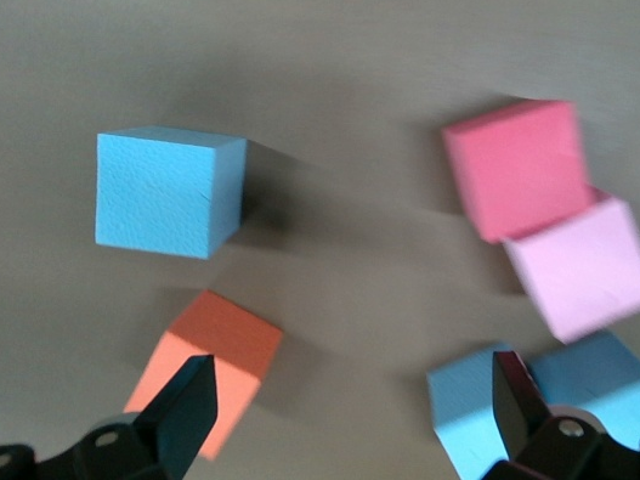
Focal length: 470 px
<question>Is the gripper located left or right of the orange block seen at (x=214, y=327) in the camera view?
1. right
2. left</question>
<answer>1</answer>
<question>As pictured, are the gripper fingers to the right or the left of the light blue block seen at (x=459, y=385)?
1. right
2. left</question>
<answer>2</answer>
<question>Can you tell if the pink block seen at (x=585, y=272) is to the right of your hand?
1. Yes
2. No</question>
<answer>1</answer>
<question>What vertical direction in the picture is the pink block seen at (x=585, y=272) from the light blue block seen at (x=459, y=385), up or down?
1. down
2. up</question>
<answer>2</answer>
